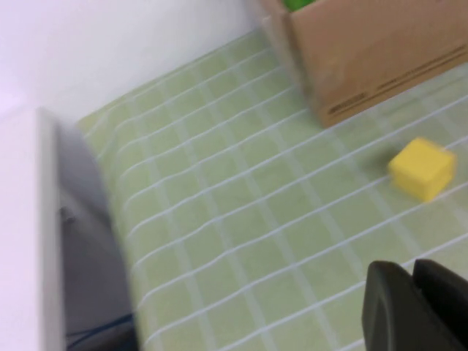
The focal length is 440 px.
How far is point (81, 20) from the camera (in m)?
0.538
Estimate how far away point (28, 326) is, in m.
0.423
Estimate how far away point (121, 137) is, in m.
0.574
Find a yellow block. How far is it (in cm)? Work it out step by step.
Pixel: (423, 169)
Edges: (402, 189), (444, 147)
Size in pixels = √((444 − 402)² + (189 − 147)²) = 59 px
True size ≈ 5.0 cm
Depth = focal length × true size ÷ size in pixels = 440 × 5.0 ÷ 59 = 37.3 cm
